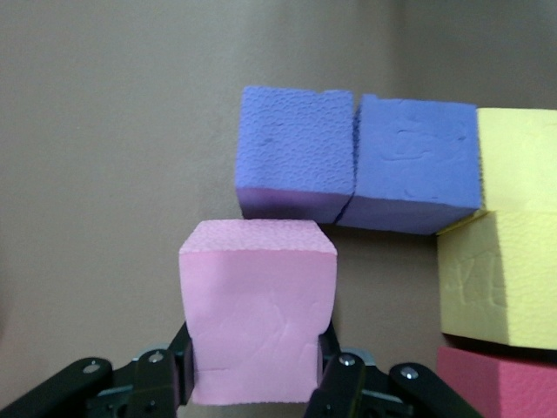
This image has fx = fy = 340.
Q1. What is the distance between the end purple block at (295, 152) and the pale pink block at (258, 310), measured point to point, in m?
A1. about 0.081 m

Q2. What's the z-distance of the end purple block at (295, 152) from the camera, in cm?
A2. about 16.9 cm

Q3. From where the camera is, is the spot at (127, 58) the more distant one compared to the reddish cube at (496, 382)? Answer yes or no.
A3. yes

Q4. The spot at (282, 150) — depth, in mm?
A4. about 169 mm

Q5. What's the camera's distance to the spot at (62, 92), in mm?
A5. about 250 mm

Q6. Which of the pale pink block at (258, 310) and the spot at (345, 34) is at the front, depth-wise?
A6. the pale pink block at (258, 310)

